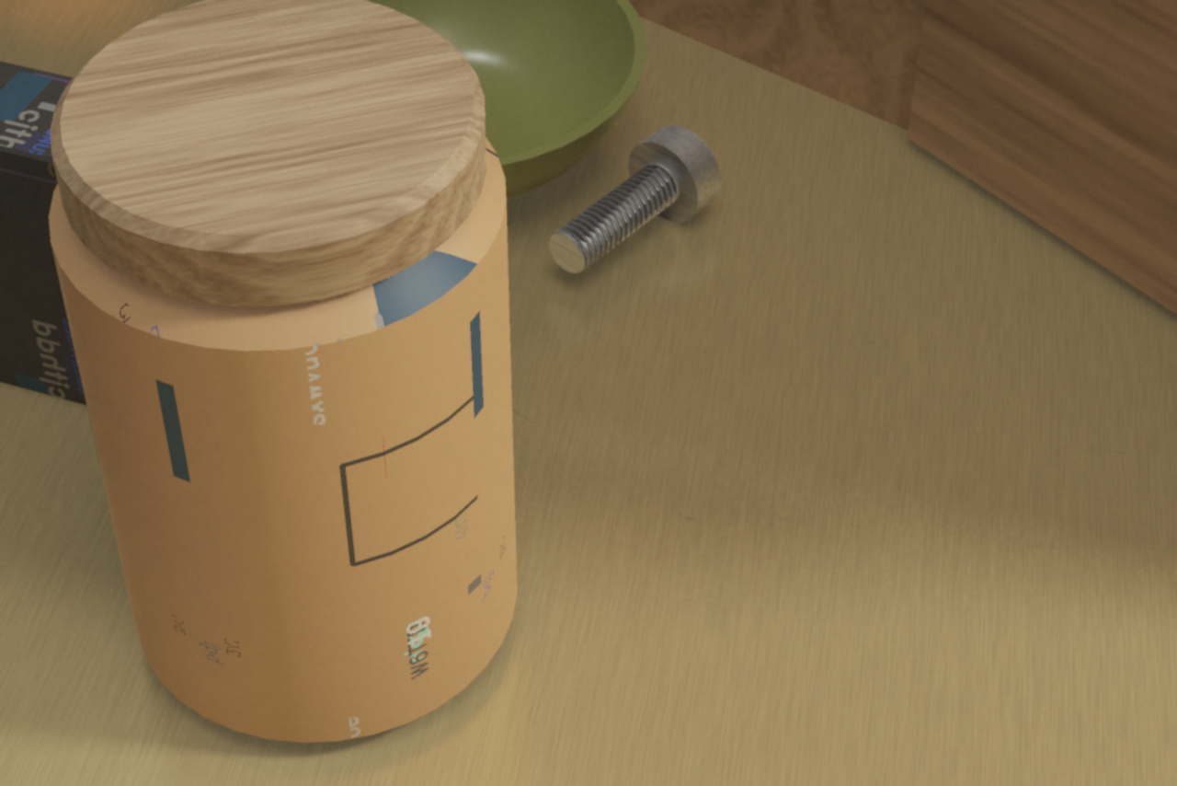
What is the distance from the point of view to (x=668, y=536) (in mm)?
467

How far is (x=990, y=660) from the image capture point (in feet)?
1.451

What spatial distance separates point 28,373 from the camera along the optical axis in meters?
0.494

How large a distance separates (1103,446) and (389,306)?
204 mm

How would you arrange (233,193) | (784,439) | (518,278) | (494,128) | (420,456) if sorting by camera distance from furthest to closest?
1. (494,128)
2. (518,278)
3. (784,439)
4. (420,456)
5. (233,193)

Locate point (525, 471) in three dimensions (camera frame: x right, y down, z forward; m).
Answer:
(-0.014, 0.018, 0.481)

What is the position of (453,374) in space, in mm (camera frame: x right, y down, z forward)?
(-23, -3, 371)

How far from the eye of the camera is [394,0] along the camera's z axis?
58.6 centimetres

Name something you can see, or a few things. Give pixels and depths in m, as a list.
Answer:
- jar (294, 356): 0.349 m

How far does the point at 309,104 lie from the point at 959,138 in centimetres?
23.7

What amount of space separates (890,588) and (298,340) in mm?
164

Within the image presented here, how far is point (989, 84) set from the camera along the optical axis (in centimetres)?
53.2

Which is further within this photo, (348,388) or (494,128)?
(494,128)

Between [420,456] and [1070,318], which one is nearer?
[420,456]

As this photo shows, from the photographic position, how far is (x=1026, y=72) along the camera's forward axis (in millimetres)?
520

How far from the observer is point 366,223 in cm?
34.1

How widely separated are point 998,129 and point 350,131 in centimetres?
23.1

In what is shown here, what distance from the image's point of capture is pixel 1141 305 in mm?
523
